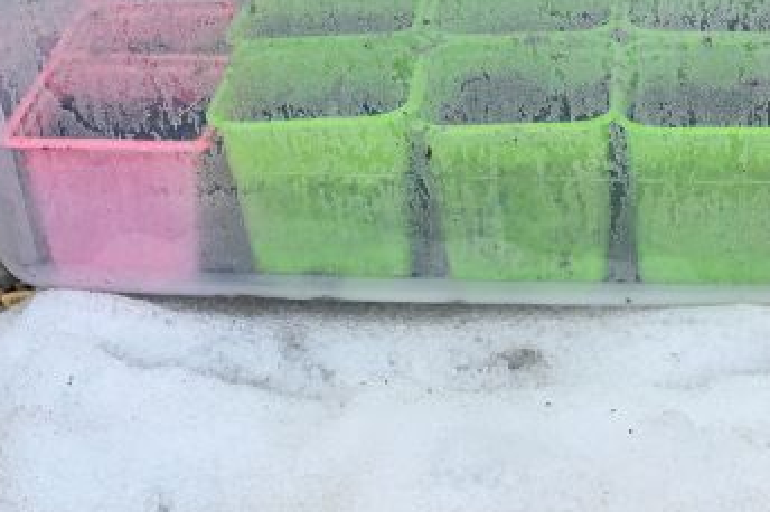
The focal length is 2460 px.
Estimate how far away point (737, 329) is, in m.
0.844
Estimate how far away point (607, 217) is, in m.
0.842
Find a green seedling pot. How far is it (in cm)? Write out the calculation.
Location: (721, 157)
Edges: (710, 282), (730, 34)
Apparent size = √((730 − 710)² + (282 − 34)²) = 249 px
Real size ≈ 8.4 cm
Depth = focal length × real size ÷ apparent size = 2460 × 8.4 ÷ 249 = 83.0 cm
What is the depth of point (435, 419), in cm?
80.6
